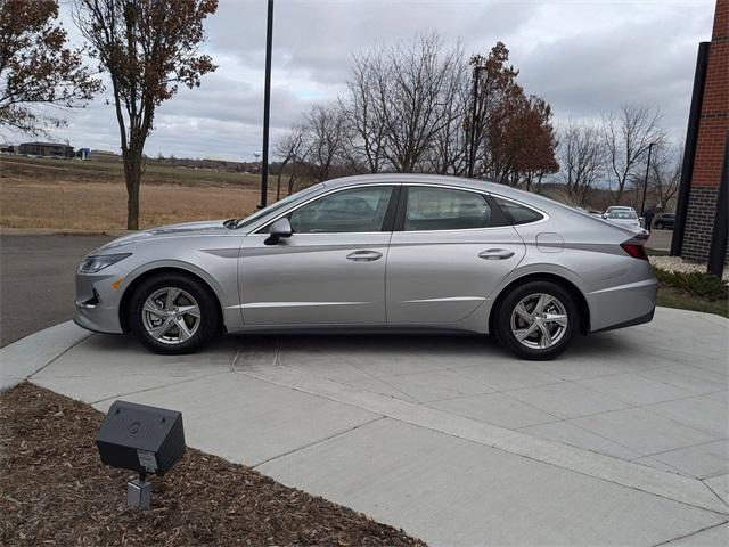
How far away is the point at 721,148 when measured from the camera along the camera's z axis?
493 inches

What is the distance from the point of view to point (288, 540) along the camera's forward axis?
8.75 ft

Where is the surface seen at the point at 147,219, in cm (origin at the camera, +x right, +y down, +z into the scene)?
(-1115, -278, 3266)

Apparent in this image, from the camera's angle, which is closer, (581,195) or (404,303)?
(404,303)

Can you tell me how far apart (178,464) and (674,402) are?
3515mm

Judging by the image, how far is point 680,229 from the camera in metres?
13.8

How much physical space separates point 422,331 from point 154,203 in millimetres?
49091

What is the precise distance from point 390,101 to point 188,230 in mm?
18116

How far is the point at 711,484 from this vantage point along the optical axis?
3.40 m

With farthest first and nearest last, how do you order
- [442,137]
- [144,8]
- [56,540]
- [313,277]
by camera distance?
[442,137] > [144,8] > [313,277] > [56,540]

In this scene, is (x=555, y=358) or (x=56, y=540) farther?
(x=555, y=358)

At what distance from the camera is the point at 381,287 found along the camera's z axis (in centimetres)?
536

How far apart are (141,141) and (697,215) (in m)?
15.5

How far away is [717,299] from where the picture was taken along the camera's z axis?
8.97 metres

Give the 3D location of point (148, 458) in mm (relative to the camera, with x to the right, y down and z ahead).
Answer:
(-889, 762, 2615)

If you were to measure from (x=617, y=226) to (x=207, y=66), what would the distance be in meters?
15.5

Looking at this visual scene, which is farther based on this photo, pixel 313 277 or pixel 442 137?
pixel 442 137

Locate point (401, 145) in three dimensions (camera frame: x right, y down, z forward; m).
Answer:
(1.33, -4.61, 22.86)

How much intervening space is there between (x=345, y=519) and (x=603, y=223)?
12.8 ft

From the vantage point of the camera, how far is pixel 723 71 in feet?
41.2

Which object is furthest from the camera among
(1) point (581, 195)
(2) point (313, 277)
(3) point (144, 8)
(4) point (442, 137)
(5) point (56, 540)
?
(1) point (581, 195)

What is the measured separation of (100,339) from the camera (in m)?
5.96

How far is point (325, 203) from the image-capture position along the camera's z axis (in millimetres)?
5520
